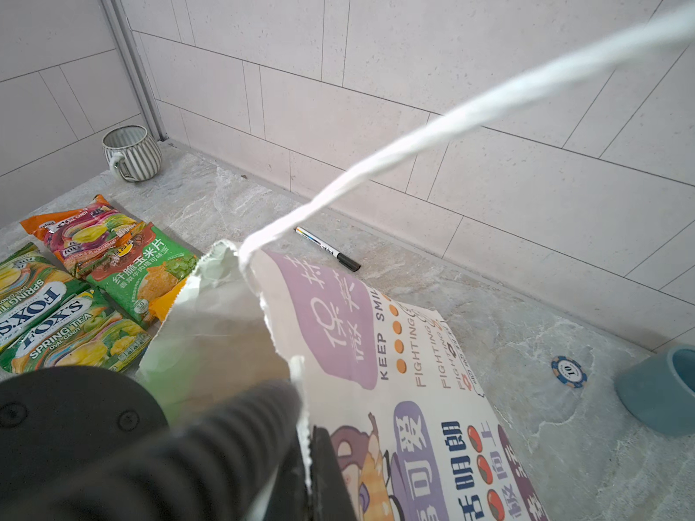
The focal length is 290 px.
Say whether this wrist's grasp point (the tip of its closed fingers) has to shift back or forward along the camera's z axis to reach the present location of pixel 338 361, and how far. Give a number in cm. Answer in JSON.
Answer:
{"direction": "forward", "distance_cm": 3.8}

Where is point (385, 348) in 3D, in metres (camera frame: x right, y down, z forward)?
(0.020, 0.048, 0.168)

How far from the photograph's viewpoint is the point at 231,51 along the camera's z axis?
0.51 m

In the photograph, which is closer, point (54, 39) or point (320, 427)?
point (320, 427)

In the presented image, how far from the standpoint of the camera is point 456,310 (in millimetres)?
461

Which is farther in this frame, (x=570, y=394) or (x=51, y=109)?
(x=51, y=109)

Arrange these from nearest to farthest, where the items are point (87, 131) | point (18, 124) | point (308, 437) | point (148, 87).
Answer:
point (308, 437) < point (18, 124) < point (87, 131) < point (148, 87)

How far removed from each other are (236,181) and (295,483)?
2.039 feet

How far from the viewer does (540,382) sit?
1.329 ft

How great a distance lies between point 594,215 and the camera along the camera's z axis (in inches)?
16.46

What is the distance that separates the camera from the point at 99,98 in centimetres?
58.3

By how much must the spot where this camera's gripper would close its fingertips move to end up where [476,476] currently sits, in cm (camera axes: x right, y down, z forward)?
(8.7, 6.0, 8.3)

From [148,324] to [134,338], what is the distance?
3.4cm

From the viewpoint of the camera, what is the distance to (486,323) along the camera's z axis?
45.3 cm

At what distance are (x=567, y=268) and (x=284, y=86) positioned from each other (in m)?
0.51

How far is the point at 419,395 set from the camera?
0.17m

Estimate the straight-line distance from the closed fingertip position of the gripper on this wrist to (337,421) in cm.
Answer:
2.1

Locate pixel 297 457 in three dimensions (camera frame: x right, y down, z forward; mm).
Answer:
(-14, 50, 75)

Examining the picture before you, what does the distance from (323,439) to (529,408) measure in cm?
39.4

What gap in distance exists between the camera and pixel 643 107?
34.6cm

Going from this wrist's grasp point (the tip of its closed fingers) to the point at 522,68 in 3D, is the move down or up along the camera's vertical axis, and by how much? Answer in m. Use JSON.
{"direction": "up", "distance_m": 0.253}

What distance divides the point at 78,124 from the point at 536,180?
0.84 m

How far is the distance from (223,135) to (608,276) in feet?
2.34

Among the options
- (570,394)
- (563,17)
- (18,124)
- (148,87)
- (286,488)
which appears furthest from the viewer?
(148,87)

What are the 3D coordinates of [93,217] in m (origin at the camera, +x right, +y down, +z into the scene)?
(-0.437, -0.070, 0.453)

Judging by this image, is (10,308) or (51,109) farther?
(51,109)

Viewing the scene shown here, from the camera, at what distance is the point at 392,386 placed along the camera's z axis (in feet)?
0.51
